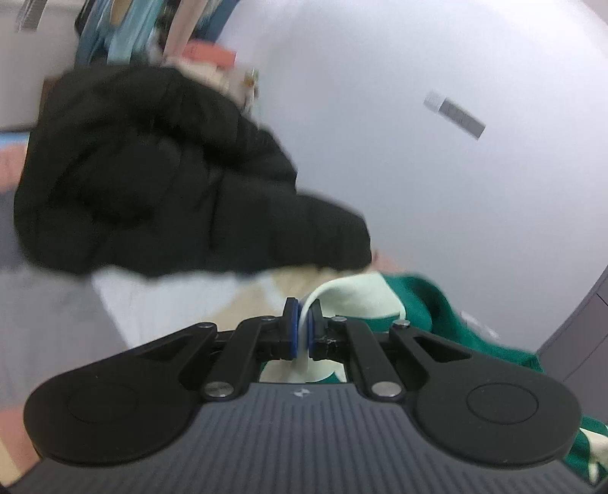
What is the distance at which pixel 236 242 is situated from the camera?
398 mm

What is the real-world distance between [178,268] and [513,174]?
5.526 feet

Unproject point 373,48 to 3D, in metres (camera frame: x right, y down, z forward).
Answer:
(0.406, -1.130, 1.358)

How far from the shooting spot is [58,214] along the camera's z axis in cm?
24.5

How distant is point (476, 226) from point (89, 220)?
5.635 feet

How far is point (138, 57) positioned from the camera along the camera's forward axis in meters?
1.026

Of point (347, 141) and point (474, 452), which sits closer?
point (474, 452)

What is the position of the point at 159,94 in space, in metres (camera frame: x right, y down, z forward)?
(-0.217, -0.221, 0.348)

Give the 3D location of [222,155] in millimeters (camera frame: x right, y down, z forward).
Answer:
(-162, -171, 536)

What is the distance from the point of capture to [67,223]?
0.825ft

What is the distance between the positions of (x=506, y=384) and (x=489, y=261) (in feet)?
5.790

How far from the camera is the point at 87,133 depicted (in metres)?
0.255

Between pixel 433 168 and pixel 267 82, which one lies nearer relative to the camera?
pixel 433 168

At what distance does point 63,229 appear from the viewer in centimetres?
24.8

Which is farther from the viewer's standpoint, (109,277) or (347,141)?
(347,141)

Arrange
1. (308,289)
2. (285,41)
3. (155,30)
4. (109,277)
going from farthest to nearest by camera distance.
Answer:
(285,41) > (155,30) > (308,289) > (109,277)

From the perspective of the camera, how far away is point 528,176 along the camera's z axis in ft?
4.031

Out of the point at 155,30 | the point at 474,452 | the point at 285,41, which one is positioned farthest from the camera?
the point at 285,41

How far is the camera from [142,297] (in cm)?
30.2

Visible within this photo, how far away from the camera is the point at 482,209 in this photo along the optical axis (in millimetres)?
1402

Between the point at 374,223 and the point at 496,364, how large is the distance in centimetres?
167.0

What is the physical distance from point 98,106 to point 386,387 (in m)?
0.409

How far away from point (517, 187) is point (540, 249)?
422mm
